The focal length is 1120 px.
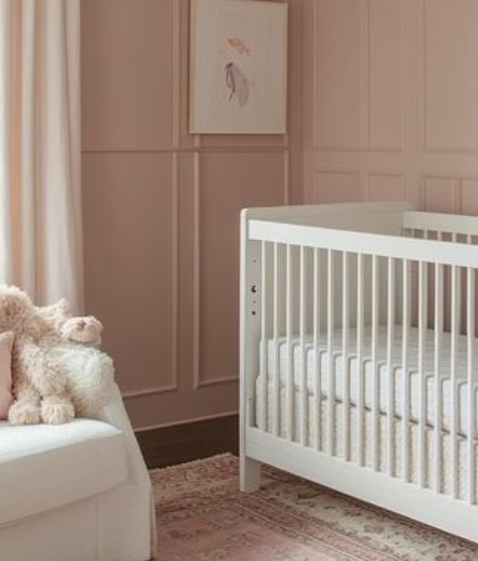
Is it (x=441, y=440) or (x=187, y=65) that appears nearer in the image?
(x=441, y=440)

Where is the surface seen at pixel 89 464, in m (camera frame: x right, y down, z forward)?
(-0.39, 0.48, 2.95)

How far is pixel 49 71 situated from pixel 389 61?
1.34 m

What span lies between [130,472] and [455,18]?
2.10 metres

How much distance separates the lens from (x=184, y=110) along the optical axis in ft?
14.6

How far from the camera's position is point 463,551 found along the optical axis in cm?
325

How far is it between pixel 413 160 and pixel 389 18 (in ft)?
1.89

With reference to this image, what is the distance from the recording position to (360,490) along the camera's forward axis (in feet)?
11.2

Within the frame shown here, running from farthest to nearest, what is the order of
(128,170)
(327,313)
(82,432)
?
(128,170) > (327,313) > (82,432)

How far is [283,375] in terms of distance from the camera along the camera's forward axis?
3.69 m

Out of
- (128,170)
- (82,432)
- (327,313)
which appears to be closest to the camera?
(82,432)

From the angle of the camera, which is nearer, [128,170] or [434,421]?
[434,421]

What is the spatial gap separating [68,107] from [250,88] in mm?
899

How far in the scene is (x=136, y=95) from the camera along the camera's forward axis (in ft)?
14.2

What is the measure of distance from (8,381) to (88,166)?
4.19ft

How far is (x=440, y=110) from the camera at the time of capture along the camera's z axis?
4177mm

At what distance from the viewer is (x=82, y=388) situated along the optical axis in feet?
10.3

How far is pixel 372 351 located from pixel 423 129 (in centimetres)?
119

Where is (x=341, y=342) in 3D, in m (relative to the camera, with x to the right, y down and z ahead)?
(0.33, 0.20, 3.62)

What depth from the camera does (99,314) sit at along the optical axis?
4.34 m

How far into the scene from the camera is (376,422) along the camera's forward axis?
3.35m

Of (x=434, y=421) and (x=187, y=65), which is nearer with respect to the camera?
(x=434, y=421)

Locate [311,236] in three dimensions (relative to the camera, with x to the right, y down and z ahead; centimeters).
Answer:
(23, -14, 356)
